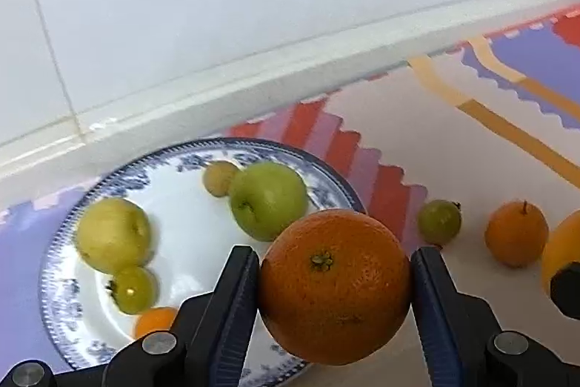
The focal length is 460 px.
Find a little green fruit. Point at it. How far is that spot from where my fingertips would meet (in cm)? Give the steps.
Where the fingertips would meet: pixel (332, 260), depth ~ 13.1 cm
Little green fruit: pixel (267, 195), depth ~ 25.9 cm
Forward = object depth - fingertip depth = 25.9 - 13.1 = 12.8 cm
Right of the fingertips ~ -3.8 cm
Down from the fingertips ~ -0.4 cm
Straight-line distance = sqrt(forward**2 + right**2 + down**2) = sqrt(12.8**2 + (-3.8)**2 + (-0.4)**2) = 13.4 cm
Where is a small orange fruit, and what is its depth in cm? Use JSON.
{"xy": [332, 292], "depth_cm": 10.2}
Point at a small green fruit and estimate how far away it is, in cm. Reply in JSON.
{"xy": [440, 219], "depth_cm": 26.7}
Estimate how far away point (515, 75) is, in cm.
44.8
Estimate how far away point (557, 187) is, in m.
0.31
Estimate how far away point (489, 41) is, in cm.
48.3
